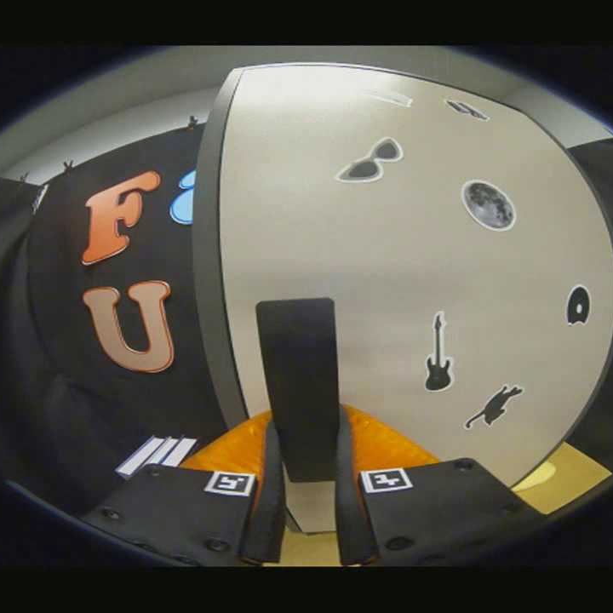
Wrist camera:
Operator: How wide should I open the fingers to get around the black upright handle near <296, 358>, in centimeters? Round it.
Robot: 3 cm.
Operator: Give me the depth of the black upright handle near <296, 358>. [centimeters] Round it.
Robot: 11 cm.
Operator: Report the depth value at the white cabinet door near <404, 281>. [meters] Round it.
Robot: 0.14 m.
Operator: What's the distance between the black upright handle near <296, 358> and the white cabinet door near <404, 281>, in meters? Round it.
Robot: 0.08 m.
